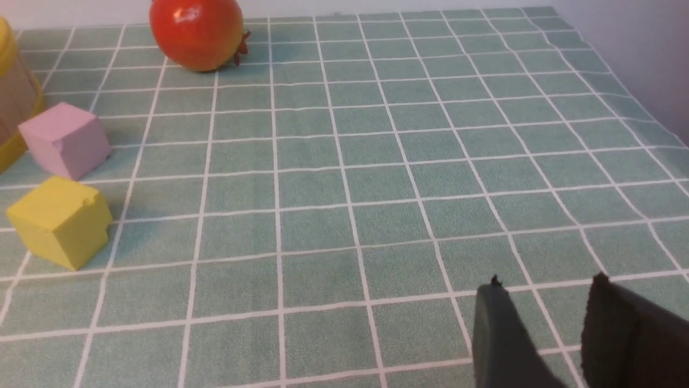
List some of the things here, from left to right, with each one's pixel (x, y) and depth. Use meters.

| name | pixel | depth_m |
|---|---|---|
| yellow wooden container | [22, 97] | 0.354 |
| yellow cube | [63, 222] | 0.263 |
| pink cube | [67, 140] | 0.319 |
| red pomegranate | [201, 35] | 0.401 |

